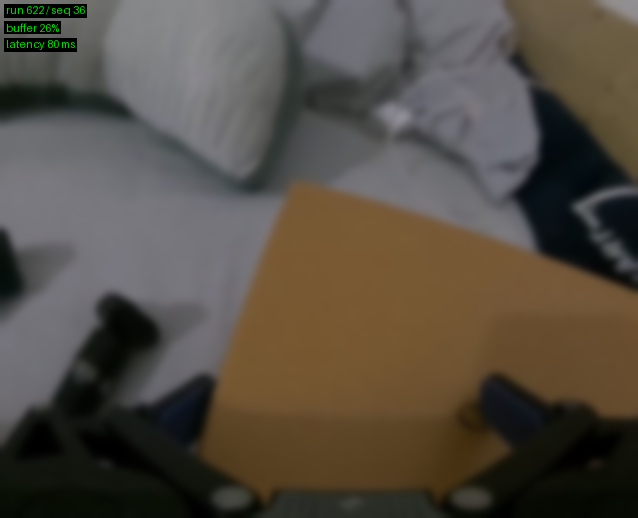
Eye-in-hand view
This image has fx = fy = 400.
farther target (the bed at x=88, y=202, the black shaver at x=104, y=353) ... the bed
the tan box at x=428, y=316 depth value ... 6.3 in
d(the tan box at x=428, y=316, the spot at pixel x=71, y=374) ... 8.6 in
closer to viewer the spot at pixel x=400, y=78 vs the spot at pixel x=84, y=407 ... the spot at pixel x=84, y=407
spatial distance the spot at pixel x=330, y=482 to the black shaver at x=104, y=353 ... 7.5 in
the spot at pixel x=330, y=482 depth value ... 4.2 in
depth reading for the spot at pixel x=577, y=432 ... 2.8 in
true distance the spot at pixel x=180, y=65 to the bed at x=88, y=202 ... 6.1 in
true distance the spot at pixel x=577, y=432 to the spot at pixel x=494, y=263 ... 5.1 in
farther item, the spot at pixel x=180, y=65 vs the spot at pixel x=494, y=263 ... the spot at pixel x=180, y=65
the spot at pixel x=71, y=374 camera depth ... 8.5 in
